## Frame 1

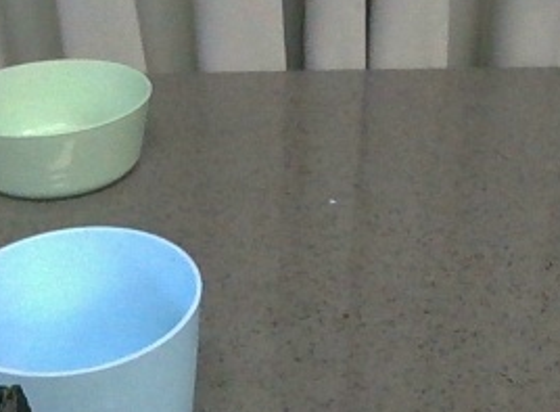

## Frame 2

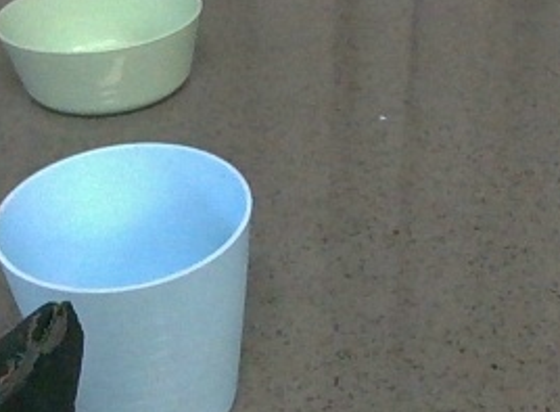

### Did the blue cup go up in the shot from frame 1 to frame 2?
yes

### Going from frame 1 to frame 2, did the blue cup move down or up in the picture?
up

